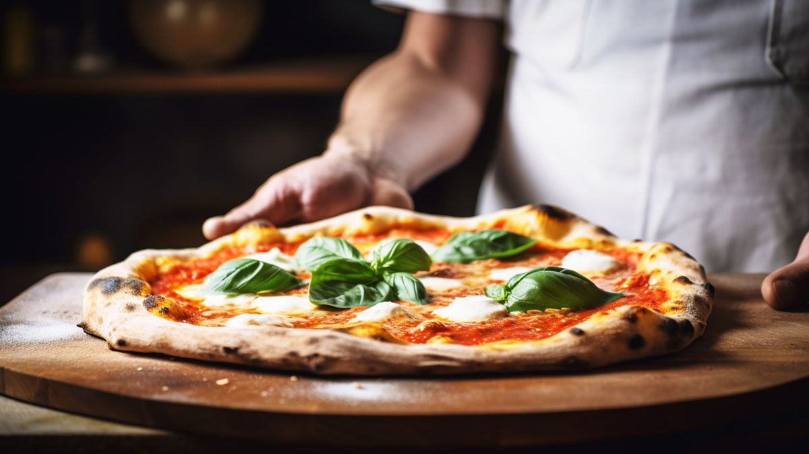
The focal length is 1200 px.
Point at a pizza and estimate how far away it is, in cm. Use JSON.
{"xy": [405, 293], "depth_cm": 59.4}
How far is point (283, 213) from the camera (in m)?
0.73
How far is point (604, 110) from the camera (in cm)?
78.8
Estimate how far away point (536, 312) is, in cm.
57.3
